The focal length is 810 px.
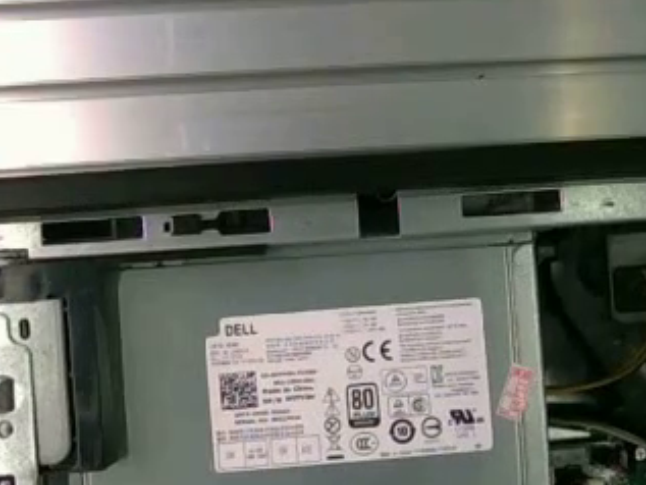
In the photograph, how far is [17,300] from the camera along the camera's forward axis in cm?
20.6

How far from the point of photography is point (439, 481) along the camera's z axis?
0.219 meters

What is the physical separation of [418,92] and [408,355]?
0.652ft

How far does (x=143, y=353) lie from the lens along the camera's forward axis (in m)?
0.217

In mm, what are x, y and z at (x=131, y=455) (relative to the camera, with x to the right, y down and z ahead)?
(-52, 58, 215)

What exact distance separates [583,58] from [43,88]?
10.17 inches

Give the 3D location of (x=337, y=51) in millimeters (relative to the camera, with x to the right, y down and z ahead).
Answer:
(7, -90, 390)

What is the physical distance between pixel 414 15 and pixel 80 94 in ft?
0.536

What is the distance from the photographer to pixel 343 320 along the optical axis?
0.221m

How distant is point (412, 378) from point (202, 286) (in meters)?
0.063

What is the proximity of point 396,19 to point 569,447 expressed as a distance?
0.707 ft

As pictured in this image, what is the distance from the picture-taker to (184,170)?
21.1 cm

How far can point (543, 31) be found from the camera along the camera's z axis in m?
0.396

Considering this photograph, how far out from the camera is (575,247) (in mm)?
379

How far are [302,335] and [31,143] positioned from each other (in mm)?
218

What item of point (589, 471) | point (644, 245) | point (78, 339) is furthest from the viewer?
point (589, 471)

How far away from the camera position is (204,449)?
21.6 cm

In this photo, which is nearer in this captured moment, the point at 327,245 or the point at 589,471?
the point at 327,245

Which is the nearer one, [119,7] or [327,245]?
[327,245]

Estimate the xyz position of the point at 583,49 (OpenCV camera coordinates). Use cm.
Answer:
(12.5, -9.2, 39.6)

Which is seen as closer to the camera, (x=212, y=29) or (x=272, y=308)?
(x=272, y=308)

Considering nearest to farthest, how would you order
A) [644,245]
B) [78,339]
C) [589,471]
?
[78,339] < [644,245] < [589,471]

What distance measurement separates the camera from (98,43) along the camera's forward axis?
1.260 ft
